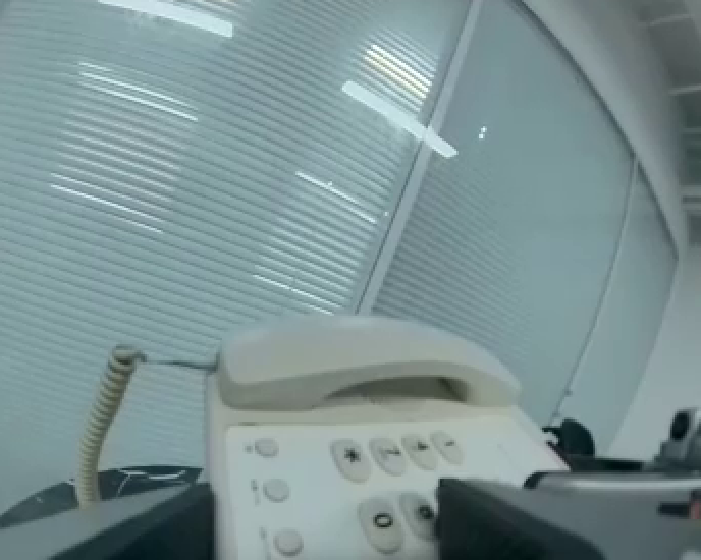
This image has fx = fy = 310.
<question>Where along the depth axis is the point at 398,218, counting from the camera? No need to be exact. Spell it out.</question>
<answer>seventy-six centimetres</answer>
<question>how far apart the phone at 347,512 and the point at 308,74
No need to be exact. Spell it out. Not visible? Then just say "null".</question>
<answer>eighty-three centimetres</answer>
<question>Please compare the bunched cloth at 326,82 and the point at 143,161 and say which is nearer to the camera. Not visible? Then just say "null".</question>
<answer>null</answer>
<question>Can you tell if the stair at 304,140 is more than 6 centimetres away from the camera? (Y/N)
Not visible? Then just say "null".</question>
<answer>null</answer>
